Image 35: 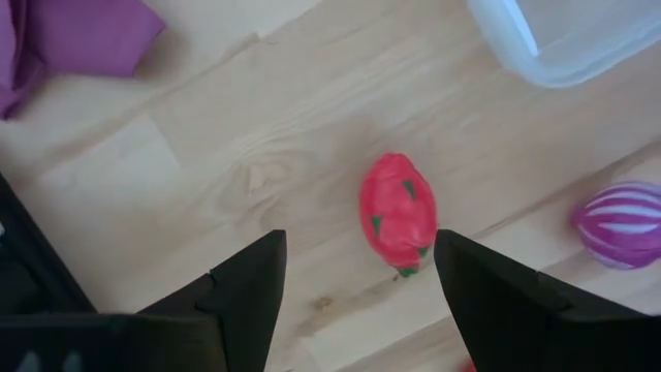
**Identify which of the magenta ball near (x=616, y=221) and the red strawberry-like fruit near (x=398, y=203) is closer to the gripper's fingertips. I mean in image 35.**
The red strawberry-like fruit

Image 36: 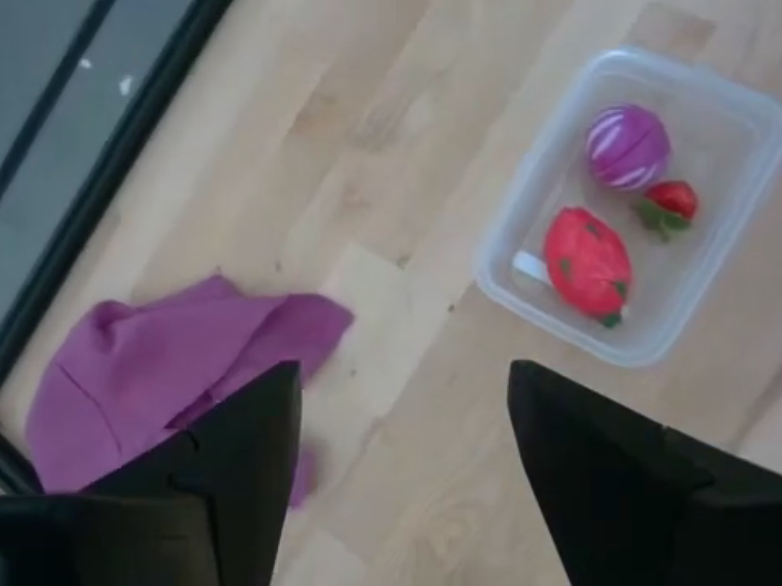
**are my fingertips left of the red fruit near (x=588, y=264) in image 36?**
Yes

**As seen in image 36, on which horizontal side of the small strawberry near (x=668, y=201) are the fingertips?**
Left

